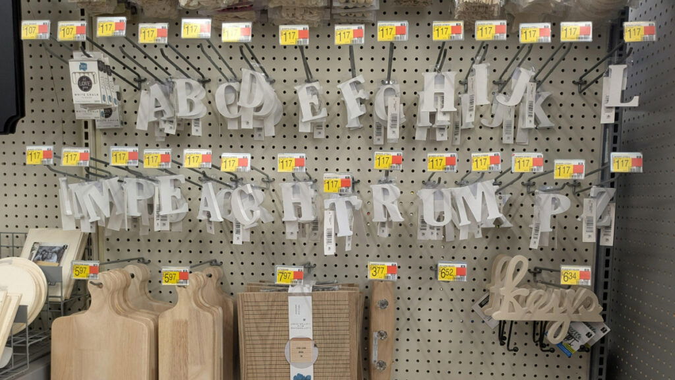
[request] What size is the white product hang tag at (329,233) along its longest edge, in m?
[reply] Based on the photo, the length of the white product hang tag at (329,233) is estimated at 0.080 m.
[request] Does a 0.1 m opening suffice to grasp the wooden cutting board at (100,341) across its width?
[reply] No.
[request] The white product hang tag at (329,233) width, in m?
[reply] From the image, the width of the white product hang tag at (329,233) is estimated at 0.019 m.
[request] What is the distance between the camera and the white product hang tag at (329,233), in m?
[reply] In camera coordinates, the white product hang tag at (329,233) has a depth of 0.971 m.
[request] What's the z-distance of the metal display hook at (595,66) from the camera, in m?
[reply] In camera coordinates, the metal display hook at (595,66) has a depth of 1.025 m.
[request] Width across the metal display hook at (595,66), please. In m, please.
[reply] Measured across, the metal display hook at (595,66) comes to 0.026 m.
